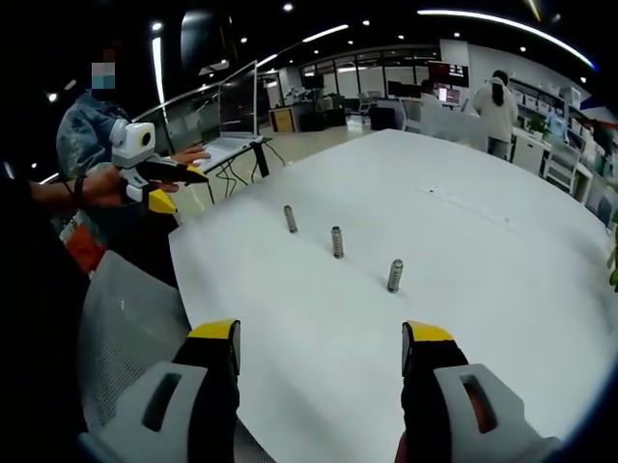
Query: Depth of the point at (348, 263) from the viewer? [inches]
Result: It's roughly 12.8 in from the lens.
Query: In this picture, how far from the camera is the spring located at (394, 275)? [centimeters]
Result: Roughly 25.0 cm from the viewpoint.
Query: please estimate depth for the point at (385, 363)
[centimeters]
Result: It's roughly 19.5 cm from the lens.
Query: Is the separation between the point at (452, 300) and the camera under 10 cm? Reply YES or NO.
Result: NO
